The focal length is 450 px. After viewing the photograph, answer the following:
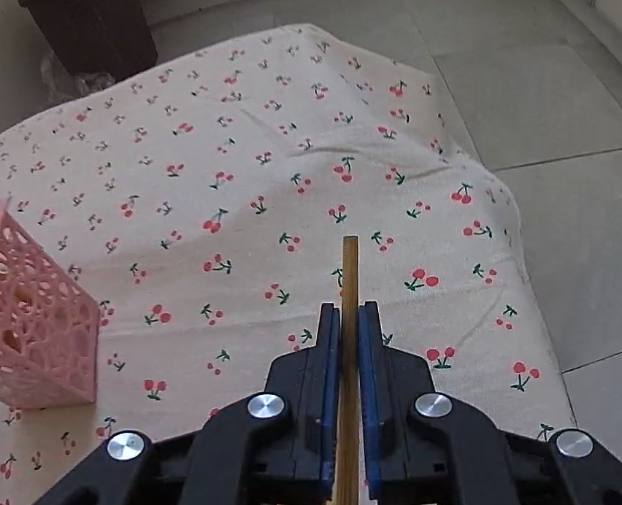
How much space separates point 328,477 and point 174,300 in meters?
0.204

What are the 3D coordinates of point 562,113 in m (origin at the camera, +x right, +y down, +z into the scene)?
(0.401, -0.217, 0.615)

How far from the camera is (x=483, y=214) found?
0.253 meters

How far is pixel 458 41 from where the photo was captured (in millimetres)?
760

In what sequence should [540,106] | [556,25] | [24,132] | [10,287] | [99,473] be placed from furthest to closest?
[556,25]
[540,106]
[24,132]
[10,287]
[99,473]

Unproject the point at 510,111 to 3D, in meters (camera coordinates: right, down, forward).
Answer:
(0.316, -0.221, 0.639)

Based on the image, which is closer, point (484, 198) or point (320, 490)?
point (320, 490)

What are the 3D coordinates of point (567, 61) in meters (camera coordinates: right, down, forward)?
(0.474, -0.348, 0.682)

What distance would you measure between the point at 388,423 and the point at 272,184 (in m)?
0.215

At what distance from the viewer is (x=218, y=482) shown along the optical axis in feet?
0.203

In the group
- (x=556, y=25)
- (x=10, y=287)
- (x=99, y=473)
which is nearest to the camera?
(x=99, y=473)

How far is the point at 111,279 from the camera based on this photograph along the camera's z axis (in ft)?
0.885

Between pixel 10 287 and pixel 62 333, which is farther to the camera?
pixel 62 333

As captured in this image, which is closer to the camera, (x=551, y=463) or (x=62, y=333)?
(x=551, y=463)

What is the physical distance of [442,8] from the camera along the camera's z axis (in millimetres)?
839

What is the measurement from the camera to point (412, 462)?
0.070 metres

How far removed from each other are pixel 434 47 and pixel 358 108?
1.892ft

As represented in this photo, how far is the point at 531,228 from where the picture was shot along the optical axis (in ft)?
1.714

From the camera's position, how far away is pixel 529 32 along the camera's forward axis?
746mm

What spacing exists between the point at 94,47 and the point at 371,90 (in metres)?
0.686

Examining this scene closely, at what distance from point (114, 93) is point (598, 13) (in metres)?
0.816

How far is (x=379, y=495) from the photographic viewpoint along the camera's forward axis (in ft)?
0.228

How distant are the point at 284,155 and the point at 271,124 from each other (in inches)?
1.38
